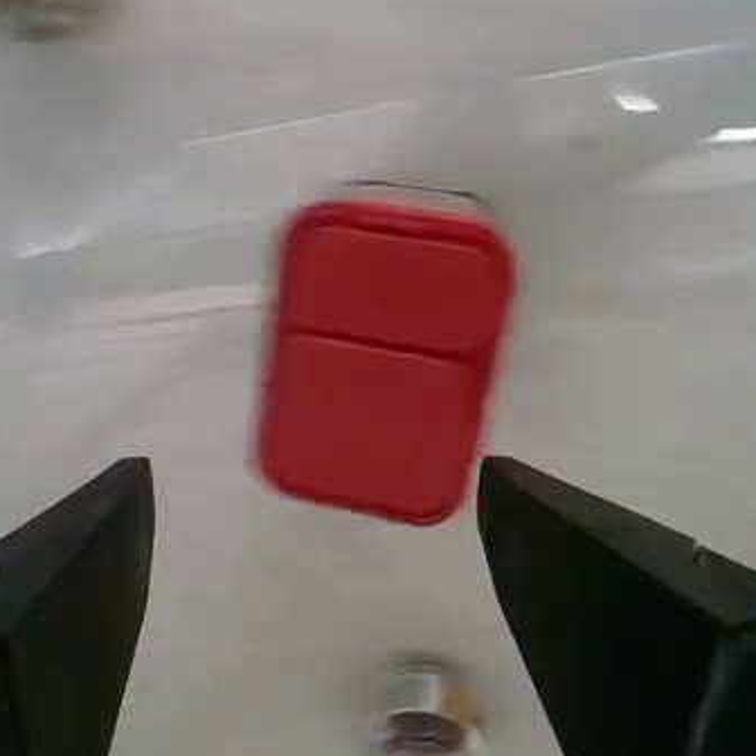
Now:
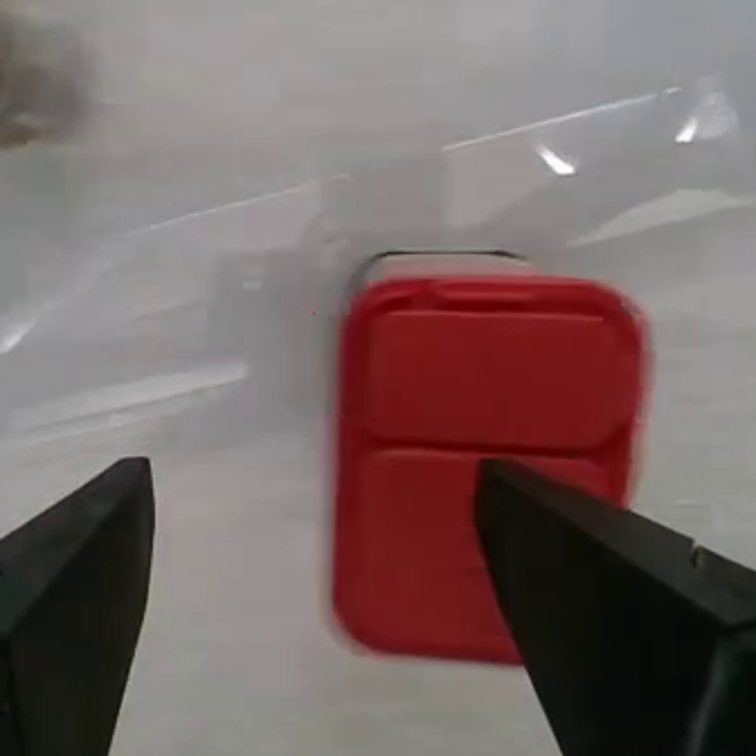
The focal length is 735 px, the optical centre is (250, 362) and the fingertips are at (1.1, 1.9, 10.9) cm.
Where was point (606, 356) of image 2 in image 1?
[480, 281]
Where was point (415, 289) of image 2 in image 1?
[338, 210]
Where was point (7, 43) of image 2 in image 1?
out of view
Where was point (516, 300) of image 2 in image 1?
[414, 228]
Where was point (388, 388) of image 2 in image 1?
[309, 287]
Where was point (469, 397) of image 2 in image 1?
[373, 301]
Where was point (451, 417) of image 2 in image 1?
[358, 316]
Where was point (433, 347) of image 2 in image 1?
[349, 257]
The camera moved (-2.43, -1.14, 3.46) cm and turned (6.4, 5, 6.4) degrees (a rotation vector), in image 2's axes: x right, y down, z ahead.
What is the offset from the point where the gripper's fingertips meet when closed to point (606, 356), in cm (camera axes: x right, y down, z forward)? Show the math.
In image 1: (480, 281)
Lens distortion: small
With the camera's turn undone = (480, 281) rotated by (-6.4, -5, -6.4) degrees = (404, 343)
Shift in x = 404 - 606 = -202 px
Pixels from centre = 404 - 250 = 154 px
Depth = (focal length * move right - pixels from centre * move ahead) / shift = (735 * (-2.43) - 154 * 3.46) / (-202) = (-1786.05 - 532.84) / (-202) = -2318.89 / (-202) = 11.5 cm
Right of the camera = (x - centre x) * depth / focal length = (606 - 250) * 11.5 / 735 = 5.6 cm
Down from the camera = (y - centre y) * depth / focal length = (356 - 362) * 11.5 / 735 = -0.1 cm
From the fingertips = (right, down, depth) - fingertips = (5.6, -0.1, 11.5) - (1.1, 1.9, 10.9) = (4.5, -2.0, 0.6) cm
Is that point where the fingertips would close? maybe
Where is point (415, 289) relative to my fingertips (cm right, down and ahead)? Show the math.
In image 1: (338, 210)
Lens distortion: small
With the camera's turn undone = (338, 210) rotated by (-6.4, -5, -6.4) degrees = (260, 289)
Shift in x = 260 - 415 = -155 px
Pixels from centre = 260 - 250 = 10 px
Depth = (focal length * move right - pixels from centre * move ahead) / shift = (735 * (-2.43) - 10 * 3.46) / (-155) = (-1786.05 - 34.6) / (-155) = -1820.65 / (-155) = 11.7 cm
Right of the camera = (x - centre x) * depth / focal length = (415 - 250) * 11.7 / 735 = 2.6 cm
Down from the camera = (y - centre y) * depth / focal length = (289 - 362) * 11.7 / 735 = -1.2 cm
From the fingertips = (right, down, depth) - fingertips = (2.6, -1.2, 11.7) - (1.1, 1.9, 10.9) = (1.5, -3.1, 0.8) cm
Is that point where the fingertips would close? no
